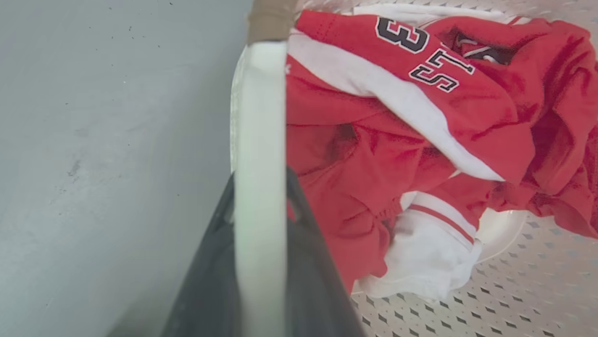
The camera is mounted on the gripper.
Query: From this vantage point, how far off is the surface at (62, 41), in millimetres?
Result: 384 millimetres
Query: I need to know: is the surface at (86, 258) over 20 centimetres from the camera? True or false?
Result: True
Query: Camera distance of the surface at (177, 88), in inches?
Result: 16.7 inches
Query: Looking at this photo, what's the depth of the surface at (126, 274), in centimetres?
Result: 41.0 centimetres
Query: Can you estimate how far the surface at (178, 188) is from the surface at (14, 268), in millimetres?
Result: 211 millimetres
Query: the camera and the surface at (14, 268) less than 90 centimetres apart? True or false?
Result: True
